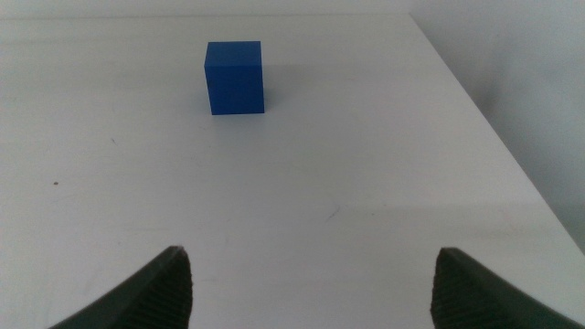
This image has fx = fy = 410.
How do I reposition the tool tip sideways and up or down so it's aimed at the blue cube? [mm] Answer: Left by 58 mm, up by 19 mm.
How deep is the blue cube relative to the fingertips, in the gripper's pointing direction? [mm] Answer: 273 mm.
